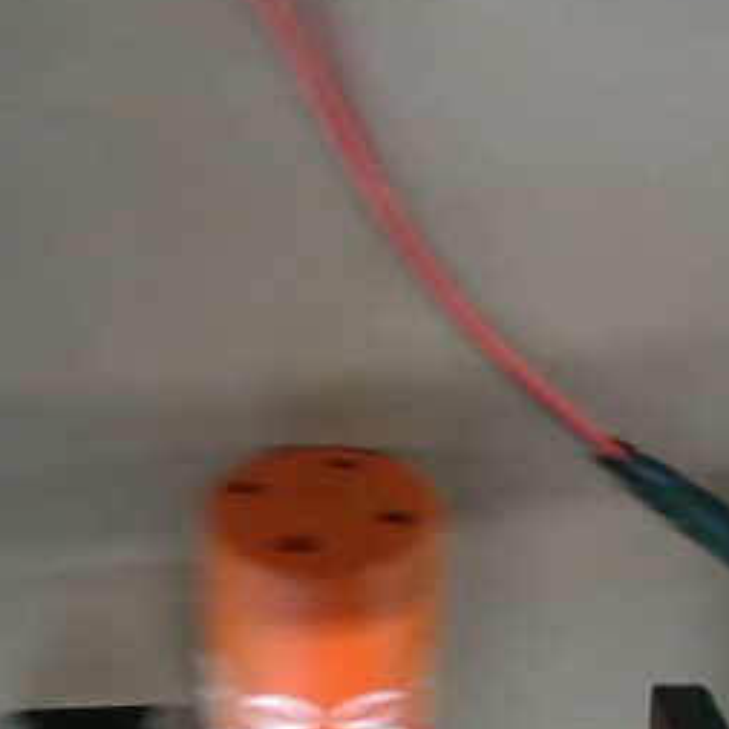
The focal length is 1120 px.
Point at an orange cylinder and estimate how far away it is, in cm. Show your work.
Position in the image: (321, 537)
Endpoints: (203, 671), (430, 671)
Apparent size = 430 - 203 = 227 px
Real size ≈ 4.4 cm
Depth = focal length * real size / apparent size = 1120 * 4.4 / 227 = 21.7 cm
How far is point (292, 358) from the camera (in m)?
0.23
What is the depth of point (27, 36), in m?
0.20
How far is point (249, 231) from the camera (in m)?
0.22
